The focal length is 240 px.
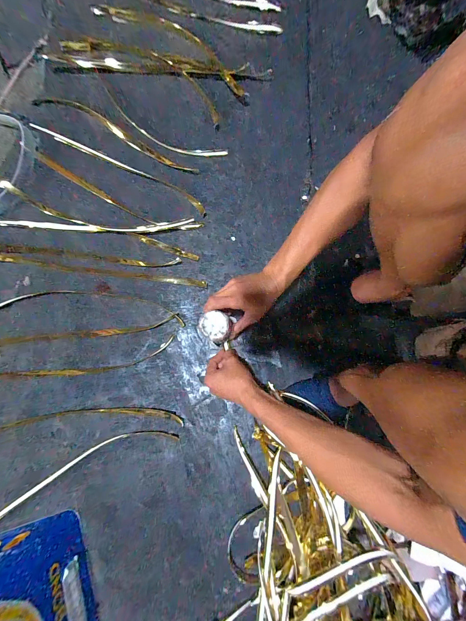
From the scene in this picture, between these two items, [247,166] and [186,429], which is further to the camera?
[247,166]

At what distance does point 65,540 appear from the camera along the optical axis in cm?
43.0

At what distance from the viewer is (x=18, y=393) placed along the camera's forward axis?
0.499 meters

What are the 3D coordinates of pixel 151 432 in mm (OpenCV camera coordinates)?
(-166, 249, 494)

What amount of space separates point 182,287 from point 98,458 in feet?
1.272

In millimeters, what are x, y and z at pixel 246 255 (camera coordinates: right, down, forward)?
(34, -134, 569)

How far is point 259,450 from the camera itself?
478mm

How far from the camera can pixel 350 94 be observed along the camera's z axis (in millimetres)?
643

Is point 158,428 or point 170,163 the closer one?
point 158,428

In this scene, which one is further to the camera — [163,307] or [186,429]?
[163,307]

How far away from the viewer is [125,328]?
534 millimetres

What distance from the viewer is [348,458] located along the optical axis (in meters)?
0.288

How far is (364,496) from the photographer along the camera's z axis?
0.848 ft

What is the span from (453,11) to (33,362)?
1.203 m

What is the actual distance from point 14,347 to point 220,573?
60.3 centimetres

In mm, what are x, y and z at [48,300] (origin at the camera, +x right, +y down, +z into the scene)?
(-412, -24, 538)

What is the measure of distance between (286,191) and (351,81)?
1.182 ft

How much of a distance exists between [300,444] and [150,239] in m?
0.505

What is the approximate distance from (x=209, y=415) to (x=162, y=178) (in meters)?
0.555

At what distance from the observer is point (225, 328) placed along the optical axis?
0.382m

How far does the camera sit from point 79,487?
0.473m
